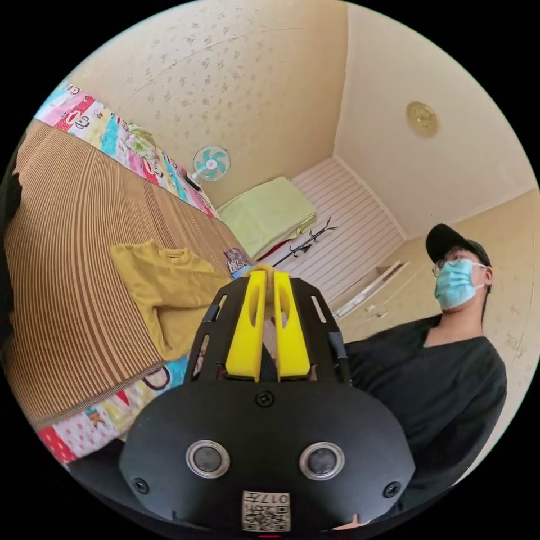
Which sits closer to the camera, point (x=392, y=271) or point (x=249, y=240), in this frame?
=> Point (x=392, y=271).
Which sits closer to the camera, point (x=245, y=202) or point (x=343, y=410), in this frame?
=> Point (x=343, y=410).
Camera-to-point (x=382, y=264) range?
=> ~7.9ft.
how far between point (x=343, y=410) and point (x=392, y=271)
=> ~7.8ft.
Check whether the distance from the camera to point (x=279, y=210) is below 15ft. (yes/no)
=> Yes.
